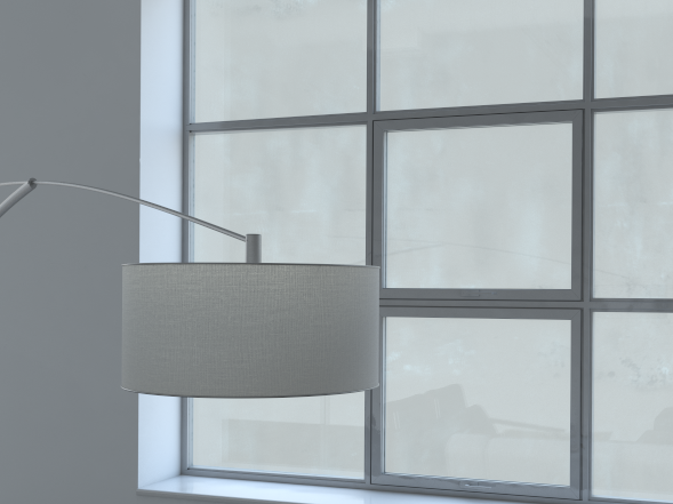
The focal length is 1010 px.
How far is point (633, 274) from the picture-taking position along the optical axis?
19.2 meters

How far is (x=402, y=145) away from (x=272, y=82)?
2515mm

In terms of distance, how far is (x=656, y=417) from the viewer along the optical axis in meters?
19.3

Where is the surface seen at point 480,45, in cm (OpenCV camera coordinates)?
(273, -391, 1920)

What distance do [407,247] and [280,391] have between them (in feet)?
53.2

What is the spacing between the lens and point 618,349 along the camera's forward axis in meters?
18.5

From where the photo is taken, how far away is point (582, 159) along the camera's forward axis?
3889 millimetres

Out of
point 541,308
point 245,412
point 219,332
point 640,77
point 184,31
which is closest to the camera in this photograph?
point 219,332

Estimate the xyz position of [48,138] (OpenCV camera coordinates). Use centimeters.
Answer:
(-124, -49, 451)

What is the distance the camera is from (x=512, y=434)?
1846cm

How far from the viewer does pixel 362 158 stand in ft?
57.3

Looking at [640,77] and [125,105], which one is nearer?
[125,105]

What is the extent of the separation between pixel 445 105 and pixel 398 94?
3.30ft

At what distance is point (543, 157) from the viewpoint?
19537 mm

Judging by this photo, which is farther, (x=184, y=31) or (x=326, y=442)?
(x=326, y=442)

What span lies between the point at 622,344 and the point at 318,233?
21.4 ft

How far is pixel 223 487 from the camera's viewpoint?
4.27 meters

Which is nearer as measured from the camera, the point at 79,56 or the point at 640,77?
the point at 79,56

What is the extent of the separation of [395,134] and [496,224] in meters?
2.58

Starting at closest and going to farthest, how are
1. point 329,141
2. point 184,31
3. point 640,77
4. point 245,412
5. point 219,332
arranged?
point 219,332 < point 184,31 < point 245,412 < point 329,141 < point 640,77

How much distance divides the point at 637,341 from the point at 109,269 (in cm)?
1658

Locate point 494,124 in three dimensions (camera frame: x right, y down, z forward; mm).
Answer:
(629, -510, 4028)

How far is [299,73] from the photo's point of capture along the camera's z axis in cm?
1746
